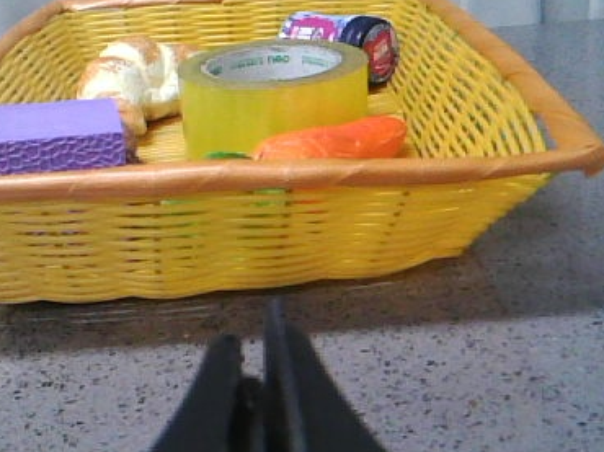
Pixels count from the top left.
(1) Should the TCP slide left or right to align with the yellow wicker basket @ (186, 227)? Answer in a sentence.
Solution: The answer is left.
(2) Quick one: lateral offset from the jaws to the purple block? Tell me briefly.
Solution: 3.2 inches left.
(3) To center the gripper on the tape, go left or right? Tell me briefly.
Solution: Right, no doubt.
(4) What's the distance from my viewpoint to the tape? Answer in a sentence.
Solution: That's 16.4 inches.
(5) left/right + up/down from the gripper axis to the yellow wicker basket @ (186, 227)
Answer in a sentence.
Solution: Go 1.0 inches left and 1.8 inches down.
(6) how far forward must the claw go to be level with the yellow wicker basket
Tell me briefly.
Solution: 6.2 inches more.
